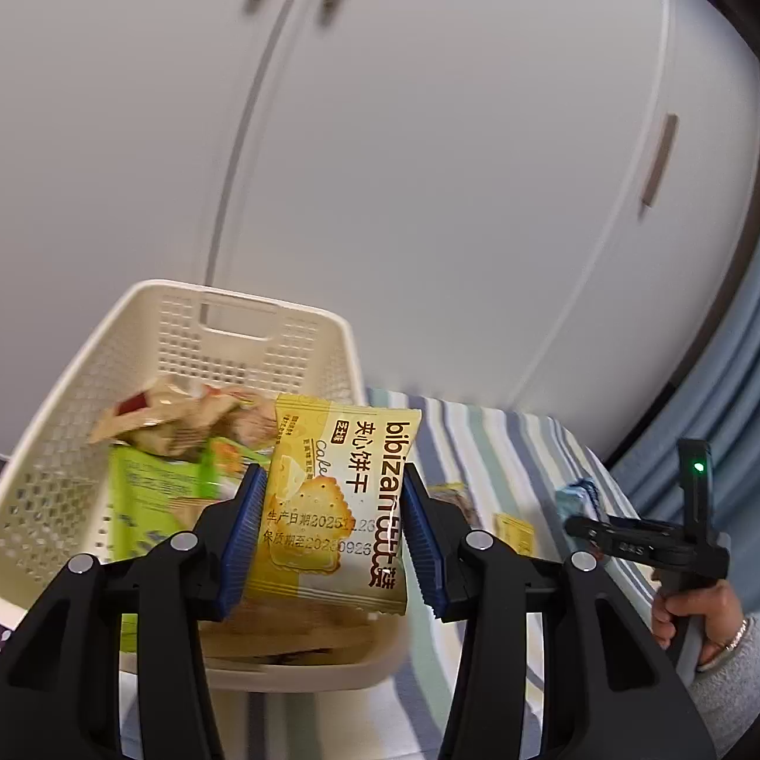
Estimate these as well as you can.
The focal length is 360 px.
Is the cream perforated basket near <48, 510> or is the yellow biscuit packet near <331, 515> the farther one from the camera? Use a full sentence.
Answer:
Between the cream perforated basket near <48, 510> and the yellow biscuit packet near <331, 515>, the more distant from the lens is the cream perforated basket.
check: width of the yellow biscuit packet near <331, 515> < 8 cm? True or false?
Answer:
True.
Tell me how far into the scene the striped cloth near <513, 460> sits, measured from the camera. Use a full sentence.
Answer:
The z-distance from the camera to the striped cloth near <513, 460> is 42.8 cm.
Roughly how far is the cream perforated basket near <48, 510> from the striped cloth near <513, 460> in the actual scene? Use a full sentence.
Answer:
The distance from the cream perforated basket near <48, 510> to the striped cloth near <513, 460> is 49.1 cm.
